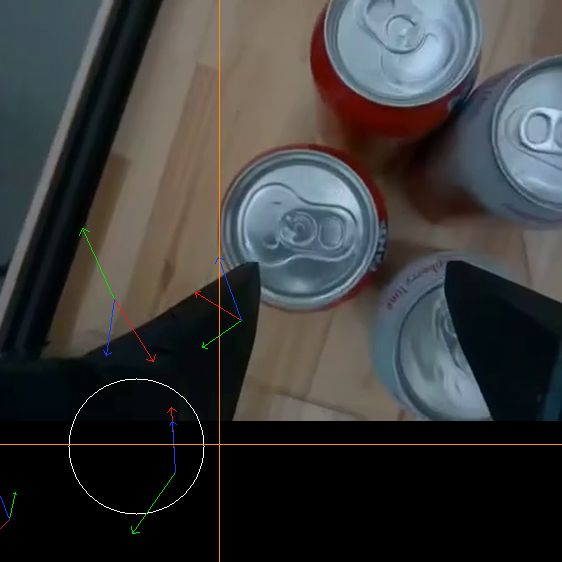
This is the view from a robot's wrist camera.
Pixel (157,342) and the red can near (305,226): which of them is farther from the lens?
the red can near (305,226)
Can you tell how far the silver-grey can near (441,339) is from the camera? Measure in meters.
0.120 meters
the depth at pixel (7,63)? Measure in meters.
1.238 meters
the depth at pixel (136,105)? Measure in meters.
0.267 meters
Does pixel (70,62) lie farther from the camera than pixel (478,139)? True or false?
true
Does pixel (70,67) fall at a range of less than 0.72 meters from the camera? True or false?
false
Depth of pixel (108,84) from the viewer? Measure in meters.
0.253 meters
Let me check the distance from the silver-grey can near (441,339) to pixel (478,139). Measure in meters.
0.070 meters
